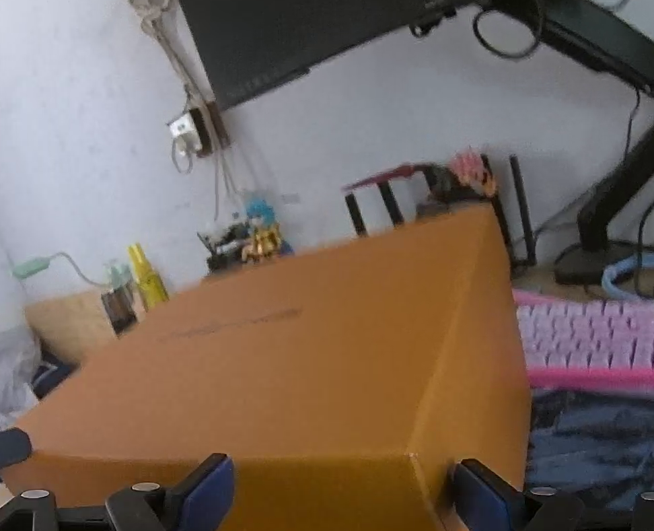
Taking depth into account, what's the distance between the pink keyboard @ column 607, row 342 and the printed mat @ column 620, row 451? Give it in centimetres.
12.1

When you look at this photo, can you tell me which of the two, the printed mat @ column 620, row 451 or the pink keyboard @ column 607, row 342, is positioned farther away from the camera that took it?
pink keyboard

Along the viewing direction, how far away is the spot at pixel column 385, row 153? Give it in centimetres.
77.8

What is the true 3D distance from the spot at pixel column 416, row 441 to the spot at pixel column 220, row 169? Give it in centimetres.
95.9

